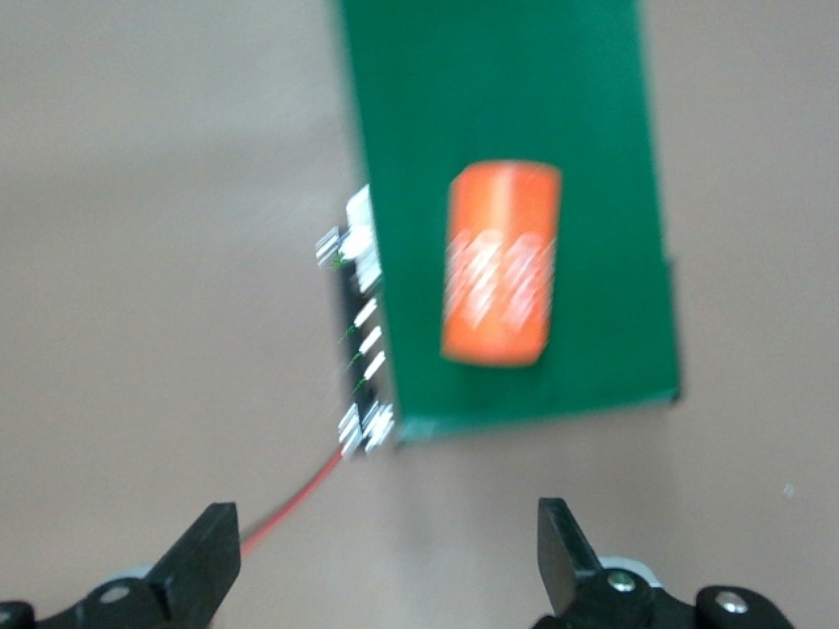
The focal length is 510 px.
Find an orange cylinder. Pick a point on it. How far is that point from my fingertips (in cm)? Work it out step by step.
Where the fingertips would meet: at (391, 512), depth ≈ 16.4 cm
Orange cylinder: at (502, 202), depth ≈ 23.2 cm
Ahead = object depth − fingertip depth = 23.2 − 16.4 = 6.8 cm
Right of the fingertips ≈ 4.6 cm
Down from the fingertips ≈ -11.6 cm
Total distance = √(ahead² + right² + down²) = √(6.8² + 4.6² + (-11.6)²) = 14.2 cm
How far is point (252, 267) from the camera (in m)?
0.328
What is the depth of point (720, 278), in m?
0.330
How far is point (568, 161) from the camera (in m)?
0.251
